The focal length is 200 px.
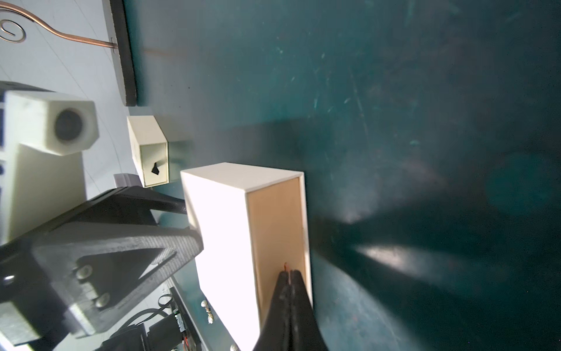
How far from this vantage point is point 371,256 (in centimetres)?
8.5

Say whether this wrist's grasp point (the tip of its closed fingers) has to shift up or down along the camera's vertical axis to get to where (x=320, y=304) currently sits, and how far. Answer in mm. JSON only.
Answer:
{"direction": "down", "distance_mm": 20}

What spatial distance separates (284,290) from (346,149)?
0.202 ft

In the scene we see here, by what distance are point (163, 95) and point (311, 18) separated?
0.261 m

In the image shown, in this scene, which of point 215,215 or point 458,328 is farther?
point 215,215

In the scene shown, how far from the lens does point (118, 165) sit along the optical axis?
0.592 meters

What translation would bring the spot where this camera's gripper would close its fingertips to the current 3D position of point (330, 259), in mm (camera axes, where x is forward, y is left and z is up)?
(7, -24, 9)

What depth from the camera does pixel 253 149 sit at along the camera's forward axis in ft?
0.446

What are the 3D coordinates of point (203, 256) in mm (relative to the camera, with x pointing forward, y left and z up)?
(146, 59, -58)

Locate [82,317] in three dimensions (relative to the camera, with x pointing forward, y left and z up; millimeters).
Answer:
(120, 122, -83)

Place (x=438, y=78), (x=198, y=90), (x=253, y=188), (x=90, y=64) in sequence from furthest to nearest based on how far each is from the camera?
(x=90, y=64), (x=198, y=90), (x=253, y=188), (x=438, y=78)

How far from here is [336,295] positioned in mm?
103

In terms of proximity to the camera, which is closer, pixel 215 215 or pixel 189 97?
pixel 215 215

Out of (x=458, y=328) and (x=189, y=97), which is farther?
(x=189, y=97)

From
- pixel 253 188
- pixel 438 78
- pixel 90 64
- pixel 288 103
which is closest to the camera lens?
pixel 438 78

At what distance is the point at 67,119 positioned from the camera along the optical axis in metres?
0.119

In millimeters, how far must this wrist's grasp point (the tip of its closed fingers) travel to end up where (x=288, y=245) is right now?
17

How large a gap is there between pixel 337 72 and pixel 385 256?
7.4 centimetres

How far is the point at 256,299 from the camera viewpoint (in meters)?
0.090

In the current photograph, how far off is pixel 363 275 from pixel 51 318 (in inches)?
7.26

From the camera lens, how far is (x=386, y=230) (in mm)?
79

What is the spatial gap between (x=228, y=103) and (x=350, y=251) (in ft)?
0.416

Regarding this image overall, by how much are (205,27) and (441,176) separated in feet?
0.610

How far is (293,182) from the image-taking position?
102 mm

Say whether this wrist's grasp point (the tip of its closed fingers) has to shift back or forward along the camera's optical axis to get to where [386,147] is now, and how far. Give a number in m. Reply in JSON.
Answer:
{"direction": "back", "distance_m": 0.021}

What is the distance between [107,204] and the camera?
0.151 meters

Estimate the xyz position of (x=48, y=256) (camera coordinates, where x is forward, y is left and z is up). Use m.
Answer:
(0.103, 0.123, -0.041)
